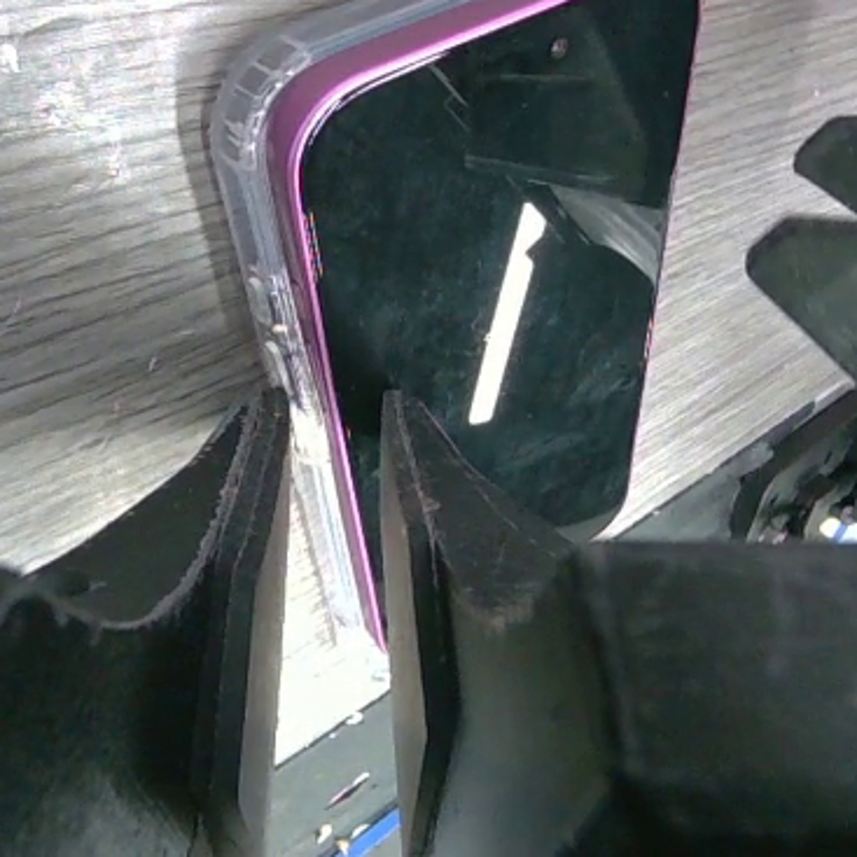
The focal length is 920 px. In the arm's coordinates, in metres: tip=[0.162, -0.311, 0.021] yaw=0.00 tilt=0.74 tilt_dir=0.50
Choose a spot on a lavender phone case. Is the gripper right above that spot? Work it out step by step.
Lavender phone case: at (281, 92)
Going straight down, the gripper lands at: (332, 414)
Offset right in the picture ≈ -0.008 m
Offset up in the picture ≈ 0.056 m
Picture right, in the arm's axes = (cos(yaw), sin(yaw)) = (cos(0.00), sin(0.00)) = (1.000, 0.000)
Picture up, in the arm's axes = (-sin(yaw), cos(yaw)) = (0.000, 1.000)
Move = offset right × picture right + offset up × picture up = -0.008 × (1.000, 0.000) + 0.056 × (0.000, 1.000) = (-0.008, 0.056) m
Target = tip + move = (0.162, -0.311) + (-0.008, 0.056) = (0.154, -0.255) m
Distance to move = √((-0.008)² + 0.056²) = 0.057 m
Lined up (within 0.02 m)? 0.057 ≥ 0.02, so no
